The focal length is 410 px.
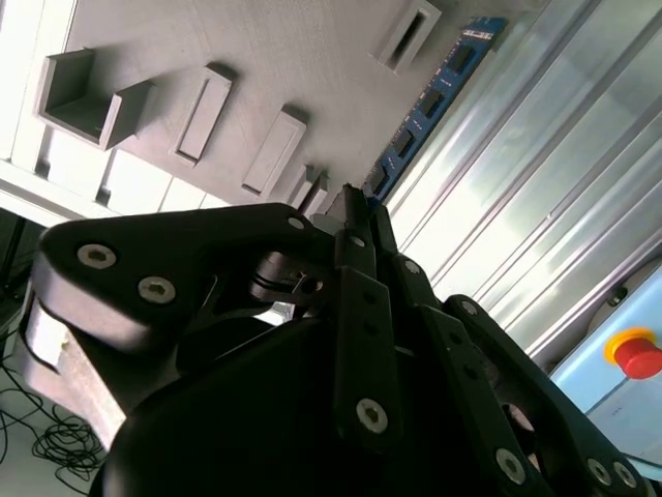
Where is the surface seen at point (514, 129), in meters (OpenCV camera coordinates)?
(0.117, -0.073, 0.257)

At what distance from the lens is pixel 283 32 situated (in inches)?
8.72

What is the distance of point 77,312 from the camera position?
0.224 ft

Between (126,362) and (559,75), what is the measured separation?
0.27 meters

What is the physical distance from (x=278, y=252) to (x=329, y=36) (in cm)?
16.7

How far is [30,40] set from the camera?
228 millimetres

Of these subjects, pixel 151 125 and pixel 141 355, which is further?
pixel 151 125

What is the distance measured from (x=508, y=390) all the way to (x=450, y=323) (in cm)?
2.4

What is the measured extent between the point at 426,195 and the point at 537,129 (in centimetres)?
7.9

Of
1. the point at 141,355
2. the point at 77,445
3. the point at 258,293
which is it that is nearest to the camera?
the point at 141,355

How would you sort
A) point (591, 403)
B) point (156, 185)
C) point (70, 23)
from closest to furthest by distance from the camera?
1. point (70, 23)
2. point (156, 185)
3. point (591, 403)

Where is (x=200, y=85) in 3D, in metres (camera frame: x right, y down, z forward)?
(-0.071, -0.088, 0.224)

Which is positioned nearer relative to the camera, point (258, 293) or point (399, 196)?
point (258, 293)

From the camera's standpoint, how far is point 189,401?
6.1cm

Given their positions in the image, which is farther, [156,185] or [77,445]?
[77,445]

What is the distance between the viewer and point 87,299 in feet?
0.22

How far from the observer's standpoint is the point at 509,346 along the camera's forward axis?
0.11 metres

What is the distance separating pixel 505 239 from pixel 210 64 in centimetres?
22.8

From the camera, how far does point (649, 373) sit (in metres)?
0.29

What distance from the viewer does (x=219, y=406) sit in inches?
2.45

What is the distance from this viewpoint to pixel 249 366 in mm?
71

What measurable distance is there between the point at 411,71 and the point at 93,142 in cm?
17.7

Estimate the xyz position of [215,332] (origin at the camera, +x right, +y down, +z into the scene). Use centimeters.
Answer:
(-2.6, 2.0, 9.4)
